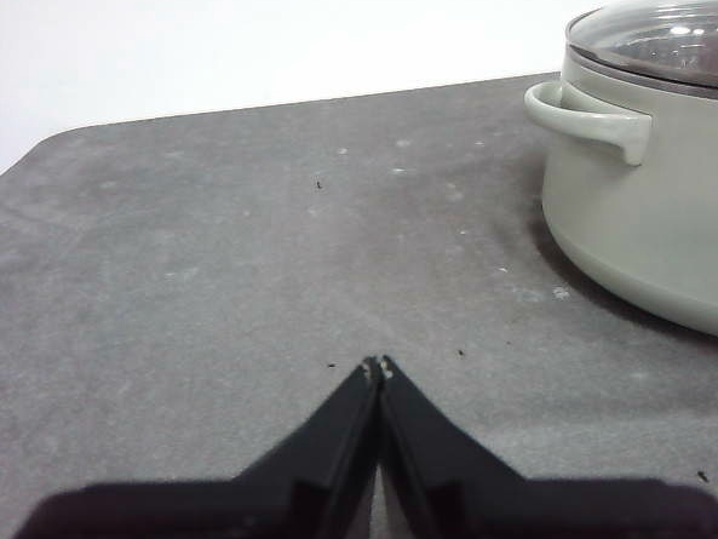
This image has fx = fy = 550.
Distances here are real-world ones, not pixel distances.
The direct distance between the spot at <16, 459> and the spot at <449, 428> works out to 10.8in.
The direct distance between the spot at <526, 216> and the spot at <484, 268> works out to 3.2in.
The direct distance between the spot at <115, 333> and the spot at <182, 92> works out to 19.2in.
